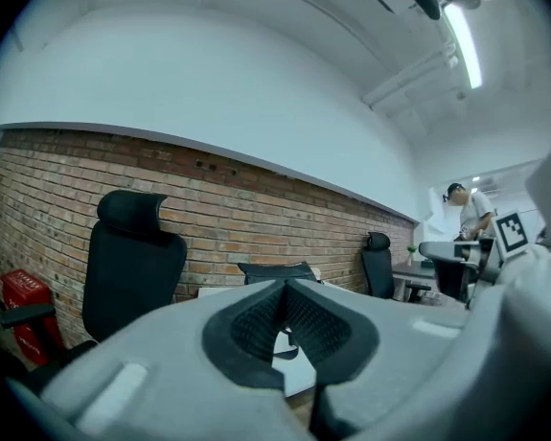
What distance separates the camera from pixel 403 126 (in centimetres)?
179.6

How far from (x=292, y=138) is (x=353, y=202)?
2.646 feet

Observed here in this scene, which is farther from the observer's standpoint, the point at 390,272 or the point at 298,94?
the point at 390,272

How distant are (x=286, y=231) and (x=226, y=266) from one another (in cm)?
40.2

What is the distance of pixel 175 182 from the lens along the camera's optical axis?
0.65 metres

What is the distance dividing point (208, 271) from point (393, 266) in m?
1.91

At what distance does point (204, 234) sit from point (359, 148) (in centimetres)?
143.1

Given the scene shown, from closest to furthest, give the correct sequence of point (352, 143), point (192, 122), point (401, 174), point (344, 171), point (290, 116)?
point (192, 122)
point (290, 116)
point (344, 171)
point (352, 143)
point (401, 174)

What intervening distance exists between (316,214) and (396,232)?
59.80 inches

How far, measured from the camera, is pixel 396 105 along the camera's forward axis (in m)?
1.45

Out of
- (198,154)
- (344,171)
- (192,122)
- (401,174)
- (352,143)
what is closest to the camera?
(192,122)

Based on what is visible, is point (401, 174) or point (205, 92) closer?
point (205, 92)

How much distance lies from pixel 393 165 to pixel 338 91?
3.820 feet

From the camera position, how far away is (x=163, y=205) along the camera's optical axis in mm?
619

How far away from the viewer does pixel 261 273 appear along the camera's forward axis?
1.521ft

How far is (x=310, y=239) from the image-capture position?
972 mm

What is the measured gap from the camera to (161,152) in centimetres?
61.0

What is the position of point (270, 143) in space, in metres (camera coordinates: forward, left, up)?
(0.727, 0.031, 0.421)

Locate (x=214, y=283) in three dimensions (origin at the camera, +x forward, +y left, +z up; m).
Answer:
(0.700, 0.319, -0.327)

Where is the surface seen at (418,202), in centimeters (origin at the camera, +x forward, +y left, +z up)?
(192.8, -259.9, 29.0)

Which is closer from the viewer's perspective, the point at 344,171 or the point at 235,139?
the point at 235,139

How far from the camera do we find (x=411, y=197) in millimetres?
1727

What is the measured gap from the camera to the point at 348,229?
1.15 m
